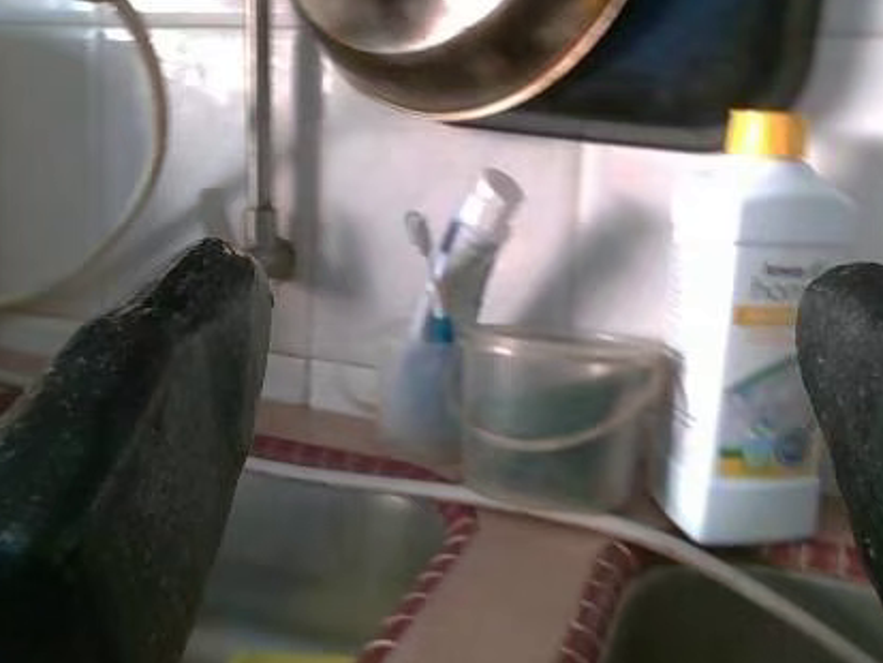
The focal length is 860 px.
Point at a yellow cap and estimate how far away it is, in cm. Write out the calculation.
Pixel: (755, 133)
Endpoints: (728, 131), (807, 137)
Size in the image = √((807 - 728)² + (137 - 131)²) = 79 px
Actual size ≈ 4.0 cm
Depth = focal length × actual size / size in the image = 860 × 4.0 / 79 = 43.5 cm
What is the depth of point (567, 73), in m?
0.499
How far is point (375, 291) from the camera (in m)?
0.611
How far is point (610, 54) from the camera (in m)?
0.488
